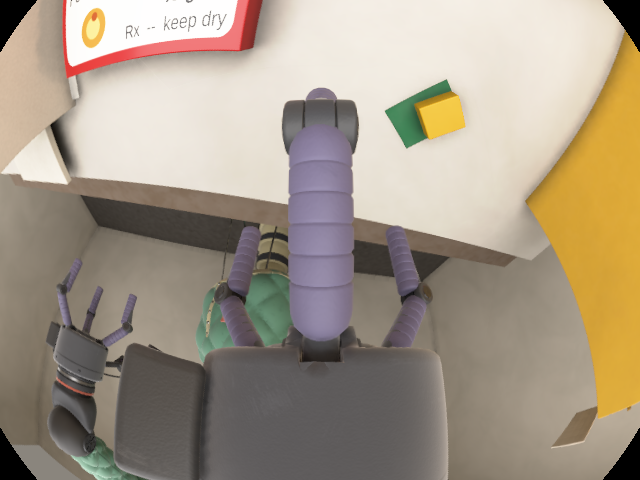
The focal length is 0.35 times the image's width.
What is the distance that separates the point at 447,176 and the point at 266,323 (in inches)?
18.93

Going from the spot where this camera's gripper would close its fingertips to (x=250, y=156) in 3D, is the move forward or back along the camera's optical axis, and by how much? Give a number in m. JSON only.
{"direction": "forward", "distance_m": 0.181}

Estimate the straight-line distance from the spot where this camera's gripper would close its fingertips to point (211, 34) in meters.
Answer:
0.208

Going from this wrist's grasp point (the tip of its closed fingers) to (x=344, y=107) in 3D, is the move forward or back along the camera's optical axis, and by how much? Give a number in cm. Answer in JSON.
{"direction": "back", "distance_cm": 8.9}

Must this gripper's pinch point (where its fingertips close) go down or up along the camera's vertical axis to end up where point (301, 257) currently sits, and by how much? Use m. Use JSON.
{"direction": "down", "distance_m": 0.028}

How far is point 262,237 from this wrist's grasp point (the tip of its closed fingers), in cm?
72.5

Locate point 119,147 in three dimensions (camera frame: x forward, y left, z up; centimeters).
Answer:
(26.6, 36.6, 16.9)

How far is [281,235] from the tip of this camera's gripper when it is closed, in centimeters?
70.6

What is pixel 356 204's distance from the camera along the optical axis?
388 millimetres

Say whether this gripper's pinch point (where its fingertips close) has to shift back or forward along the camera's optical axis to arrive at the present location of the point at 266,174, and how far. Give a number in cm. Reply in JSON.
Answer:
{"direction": "forward", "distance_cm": 20.9}

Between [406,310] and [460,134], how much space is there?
0.299 meters

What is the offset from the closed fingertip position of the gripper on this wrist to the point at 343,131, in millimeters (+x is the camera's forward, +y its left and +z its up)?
(-88, -3, -3)

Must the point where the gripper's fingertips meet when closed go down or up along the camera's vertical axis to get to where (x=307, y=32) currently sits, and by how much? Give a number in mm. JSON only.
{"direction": "up", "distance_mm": 208}

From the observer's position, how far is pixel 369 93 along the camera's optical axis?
23.4cm

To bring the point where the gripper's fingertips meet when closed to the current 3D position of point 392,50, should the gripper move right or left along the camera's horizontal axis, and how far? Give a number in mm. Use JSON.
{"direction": "right", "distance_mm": 83}

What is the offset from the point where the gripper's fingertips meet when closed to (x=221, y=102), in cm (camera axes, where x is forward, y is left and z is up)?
(10.9, 13.4, 15.9)

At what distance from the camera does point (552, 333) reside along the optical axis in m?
0.710

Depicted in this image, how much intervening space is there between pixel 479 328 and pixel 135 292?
2766mm

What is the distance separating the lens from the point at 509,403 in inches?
31.65

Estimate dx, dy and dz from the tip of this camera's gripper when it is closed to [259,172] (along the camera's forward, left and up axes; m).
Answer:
(0.206, 0.098, 0.082)
